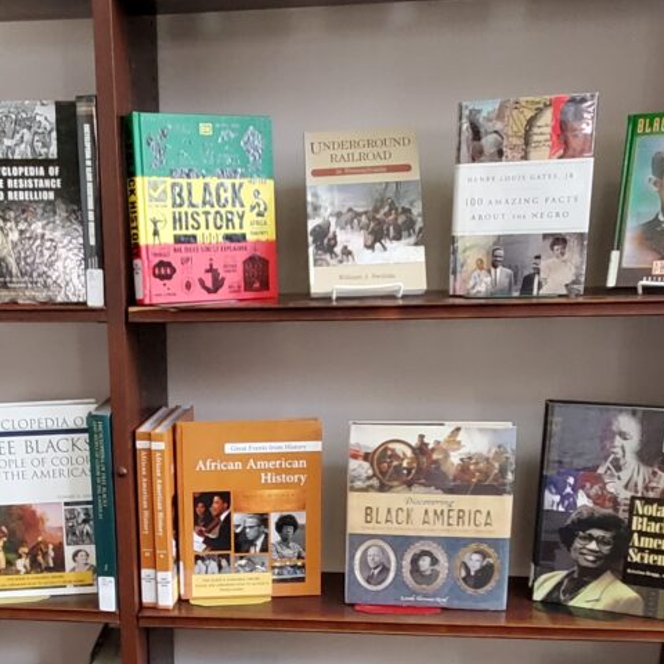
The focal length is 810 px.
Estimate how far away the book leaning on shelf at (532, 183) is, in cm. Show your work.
Edges: (528, 97), (516, 297)
Real span ≈ 28.9 cm
Apparent span = √((528 - 516)² + (297 - 97)²) = 200 px
Distance = focal length · real span / apparent span = 810 · 28.9 / 200 = 117.0 cm
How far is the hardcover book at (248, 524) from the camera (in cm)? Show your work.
Edges: (246, 420), (246, 605)
Real span ≈ 29.9 cm
Apparent span = 605 - 420 = 185 px
Distance = focal length · real span / apparent span = 810 · 29.9 / 185 = 130.9 cm
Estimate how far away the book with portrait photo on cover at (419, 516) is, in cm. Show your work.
Edges: (430, 422), (430, 609)
Real span ≈ 29.6 cm
Apparent span = 609 - 422 = 187 px
Distance = focal length · real span / apparent span = 810 · 29.6 / 187 = 128.2 cm
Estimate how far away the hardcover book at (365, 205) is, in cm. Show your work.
Edges: (365, 133), (365, 296)
Real span ≈ 25.1 cm
Apparent span = 296 - 133 = 163 px
Distance = focal length · real span / apparent span = 810 · 25.1 / 163 = 124.7 cm
